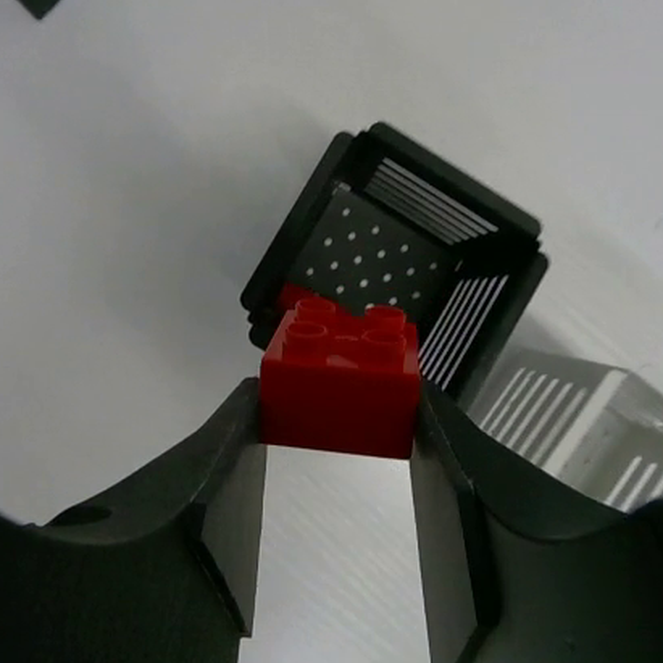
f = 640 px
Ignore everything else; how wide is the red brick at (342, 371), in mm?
31
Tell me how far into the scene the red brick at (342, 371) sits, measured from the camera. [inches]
4.9
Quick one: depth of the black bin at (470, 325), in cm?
24.6
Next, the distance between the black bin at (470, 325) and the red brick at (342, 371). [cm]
13.1
